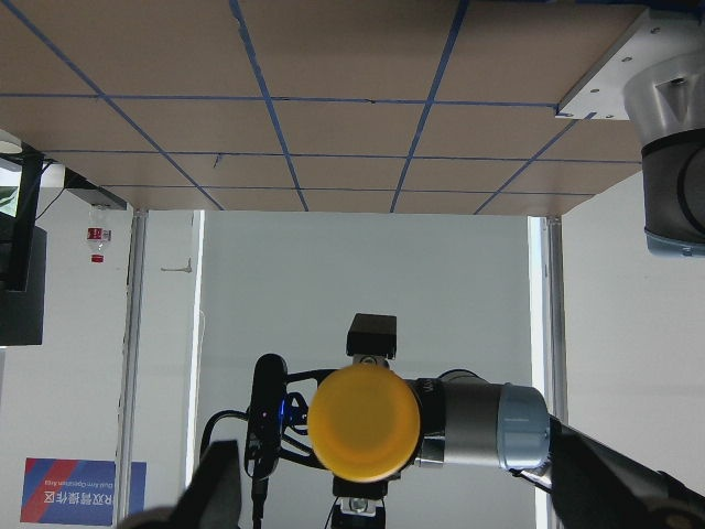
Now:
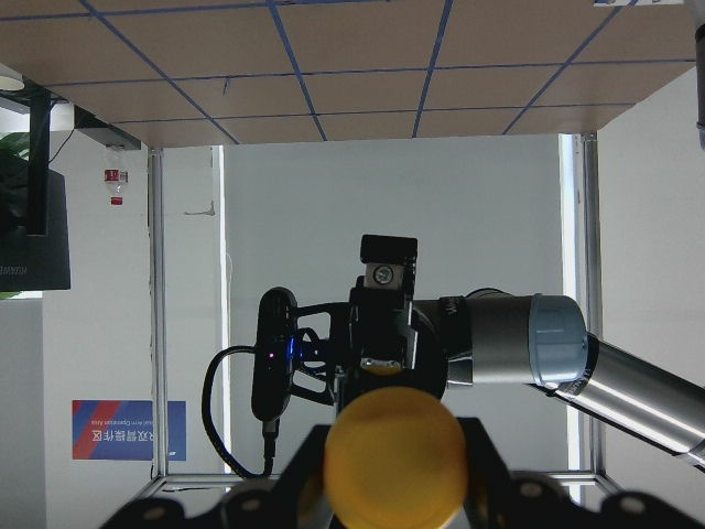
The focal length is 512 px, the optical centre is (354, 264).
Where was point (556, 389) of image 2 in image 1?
[522, 470]
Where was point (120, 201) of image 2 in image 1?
[101, 258]
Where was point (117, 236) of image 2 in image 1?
[90, 289]
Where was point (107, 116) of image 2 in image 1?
[98, 179]
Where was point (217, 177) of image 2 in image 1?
[197, 236]
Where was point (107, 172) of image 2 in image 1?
[91, 230]
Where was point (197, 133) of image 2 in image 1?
[184, 199]
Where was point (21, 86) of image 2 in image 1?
[19, 150]
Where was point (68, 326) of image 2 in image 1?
[31, 379]
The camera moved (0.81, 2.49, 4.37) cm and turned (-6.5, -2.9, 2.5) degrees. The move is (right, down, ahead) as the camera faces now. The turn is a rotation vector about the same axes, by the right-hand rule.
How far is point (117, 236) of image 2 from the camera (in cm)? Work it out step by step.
In image 1: (90, 289)
Lens distortion: small
With the camera's turn undone = (90, 289) rotated by (6.5, 2.9, -2.5) degrees = (122, 242)
Shift in y = 242 - 236 = 6 px, too small to triangulate
Estimated depth ~ 256.4 cm
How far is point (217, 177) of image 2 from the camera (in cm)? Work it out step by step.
In image 1: (197, 236)
Lens distortion: small
With the camera's turn undone = (197, 236) rotated by (6.5, 2.9, -2.5) degrees = (221, 184)
Shift in y = 184 - 177 = 7 px, too small to triangulate
Estimated depth ~ 255.0 cm
